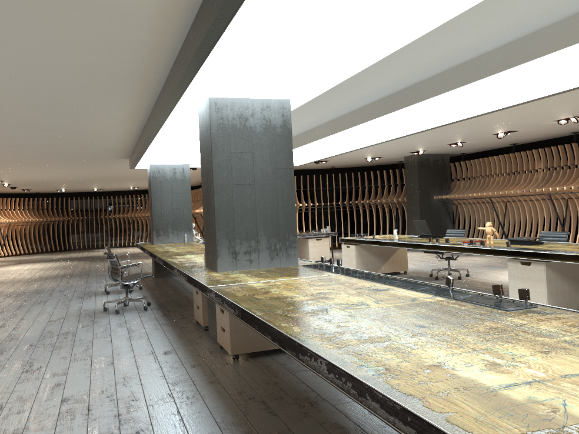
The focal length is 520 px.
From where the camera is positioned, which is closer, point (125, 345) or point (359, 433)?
point (359, 433)

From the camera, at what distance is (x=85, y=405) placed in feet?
12.4

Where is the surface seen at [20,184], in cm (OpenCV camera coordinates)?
(-956, -116, 1843)

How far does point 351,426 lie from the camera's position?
3.21 meters

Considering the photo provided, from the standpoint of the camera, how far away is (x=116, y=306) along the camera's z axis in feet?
24.2

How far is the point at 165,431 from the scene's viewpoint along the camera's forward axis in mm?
3260

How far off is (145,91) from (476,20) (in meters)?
3.60

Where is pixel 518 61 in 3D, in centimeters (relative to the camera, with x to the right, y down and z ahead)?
(205, -139, 466)

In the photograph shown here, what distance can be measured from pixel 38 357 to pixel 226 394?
2445 millimetres

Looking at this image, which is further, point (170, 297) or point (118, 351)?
point (170, 297)

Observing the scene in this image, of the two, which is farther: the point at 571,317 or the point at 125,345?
the point at 125,345

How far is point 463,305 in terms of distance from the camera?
2982 mm

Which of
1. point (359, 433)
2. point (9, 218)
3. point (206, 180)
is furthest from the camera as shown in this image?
point (9, 218)

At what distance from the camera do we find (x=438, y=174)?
14978 mm

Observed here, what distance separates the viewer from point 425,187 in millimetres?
14825

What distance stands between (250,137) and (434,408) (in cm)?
426

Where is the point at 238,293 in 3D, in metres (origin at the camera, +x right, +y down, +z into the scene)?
(-0.38, 0.56, 3.86)

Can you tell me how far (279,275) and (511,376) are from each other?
3.18 metres

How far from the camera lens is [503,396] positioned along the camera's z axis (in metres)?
1.57

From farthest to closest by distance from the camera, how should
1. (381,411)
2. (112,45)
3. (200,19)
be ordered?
(112,45) → (200,19) → (381,411)

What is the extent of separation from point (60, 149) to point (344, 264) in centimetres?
602

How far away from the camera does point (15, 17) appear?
142 inches

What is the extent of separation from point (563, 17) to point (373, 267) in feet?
20.8
